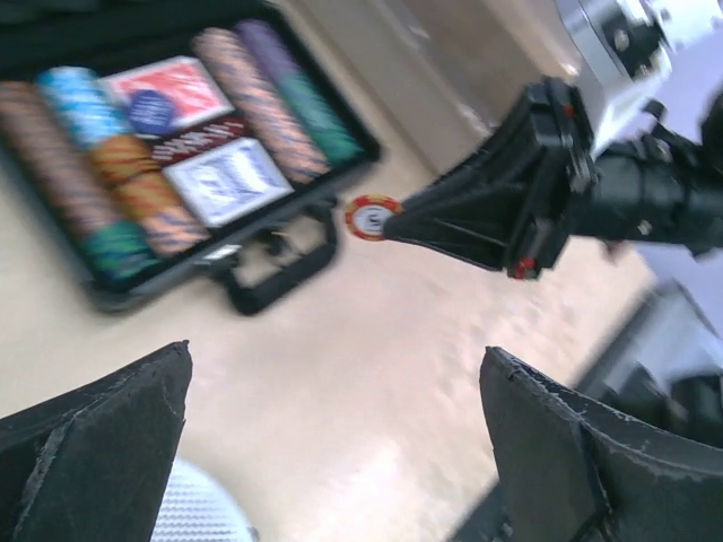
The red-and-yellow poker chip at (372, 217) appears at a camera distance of 31.3 cm.
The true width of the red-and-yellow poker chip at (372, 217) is 2.7 cm.
